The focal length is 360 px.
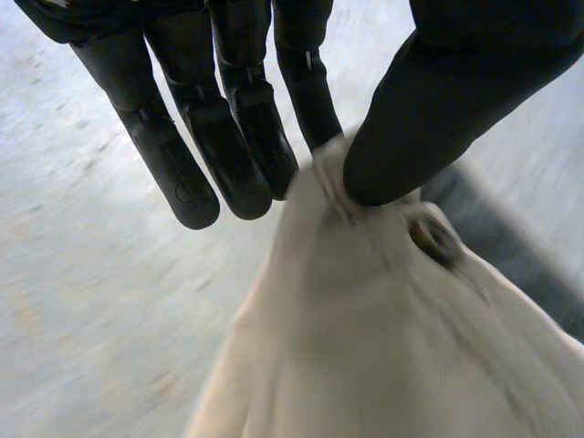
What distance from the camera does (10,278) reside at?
0.501 meters

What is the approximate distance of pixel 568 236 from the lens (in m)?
0.685

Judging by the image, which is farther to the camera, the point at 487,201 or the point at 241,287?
the point at 487,201

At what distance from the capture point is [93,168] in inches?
23.28

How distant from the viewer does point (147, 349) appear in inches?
19.33

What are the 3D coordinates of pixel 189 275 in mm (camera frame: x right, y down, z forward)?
(-157, 80, 542)

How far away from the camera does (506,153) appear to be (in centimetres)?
75.1

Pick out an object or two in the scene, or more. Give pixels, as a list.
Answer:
- brown button (434, 239)
- cream garment (365, 346)

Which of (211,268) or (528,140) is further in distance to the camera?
(528,140)

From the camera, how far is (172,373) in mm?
483

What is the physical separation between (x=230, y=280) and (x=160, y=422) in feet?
0.674

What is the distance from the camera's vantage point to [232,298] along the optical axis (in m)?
0.538

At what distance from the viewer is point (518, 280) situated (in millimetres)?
628

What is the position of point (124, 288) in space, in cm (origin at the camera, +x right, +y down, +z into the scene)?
(-24.5, 9.7, 51.9)

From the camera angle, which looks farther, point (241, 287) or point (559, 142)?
point (559, 142)

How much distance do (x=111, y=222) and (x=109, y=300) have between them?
0.407 ft

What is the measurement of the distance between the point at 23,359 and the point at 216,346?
24.7 centimetres

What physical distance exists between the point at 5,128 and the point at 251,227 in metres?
0.445
